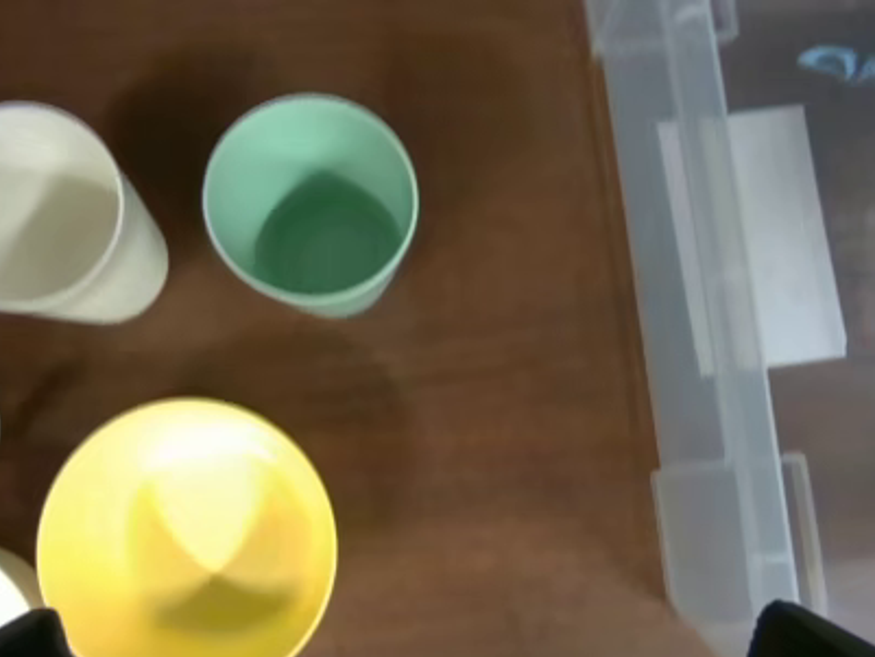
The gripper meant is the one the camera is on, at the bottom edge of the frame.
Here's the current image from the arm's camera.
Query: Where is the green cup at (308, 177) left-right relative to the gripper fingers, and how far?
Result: 2 inches to the left
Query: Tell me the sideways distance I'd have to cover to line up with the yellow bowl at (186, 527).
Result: 4 inches to the left
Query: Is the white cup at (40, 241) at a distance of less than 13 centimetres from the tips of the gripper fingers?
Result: no
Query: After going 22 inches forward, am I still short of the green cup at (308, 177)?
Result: no
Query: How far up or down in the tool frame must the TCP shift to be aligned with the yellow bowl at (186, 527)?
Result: 5 inches down
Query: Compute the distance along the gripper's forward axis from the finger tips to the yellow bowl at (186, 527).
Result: 8 inches
